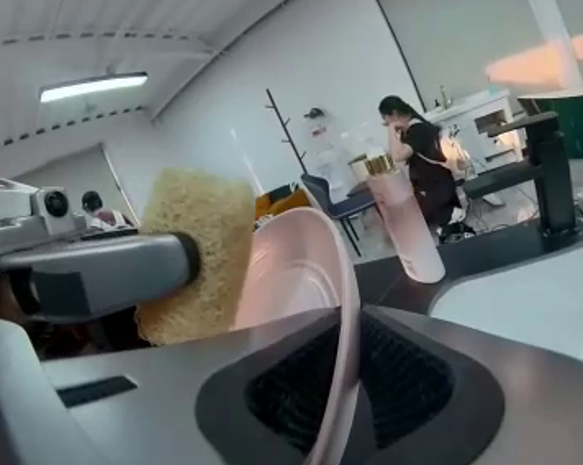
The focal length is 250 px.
The camera sees the scrubber near [207, 249] at a depth of 0.12 m.
The straight-line distance between the scrubber near [207, 249] and the spot at [444, 10] is 3.12 m.
Relative to the camera, the spot at [230, 53] sits at a depth of 2.94 m.
Depth-wise, of the spot at [290, 40] and the spot at [444, 10], the nearer is the spot at [444, 10].
The distance from the camera to the spot at [189, 107] is 3.73 m.
The spot at [523, 30] appears at a camera distance of 1.25 m.
The depth of the spot at [272, 12] is 2.40 m.
Measured from the camera, the spot at [172, 0] is 1.81 m away.
